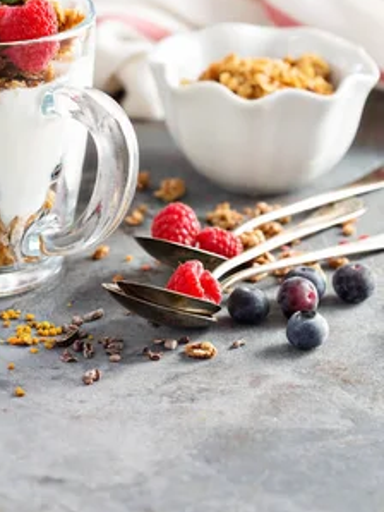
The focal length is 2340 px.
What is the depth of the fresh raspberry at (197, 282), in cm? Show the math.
Edges: (168, 280), (222, 296)
Actual size across the line of sight ≈ 1.9 cm
Size in the image = √((222 - 168)² + (296 - 280)²) = 56 px
Distance = focal length × actual size / size in the image = 2340 × 1.9 / 56 = 79.4 cm
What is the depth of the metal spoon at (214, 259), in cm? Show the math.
Edges: (140, 247), (363, 212)
Actual size across the line of sight ≈ 8.1 cm
Size in the image = √((363 - 140)² + (247 - 212)²) = 226 px
Distance = focal length × actual size / size in the image = 2340 × 8.1 / 226 = 83.9 cm
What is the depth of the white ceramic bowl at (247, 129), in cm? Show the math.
Edges: (153, 79), (378, 79)
Actual size across the line of sight ≈ 8.7 cm
Size in the image = 378 - 153 = 225 px
Distance = focal length × actual size / size in the image = 2340 × 8.7 / 225 = 90.5 cm
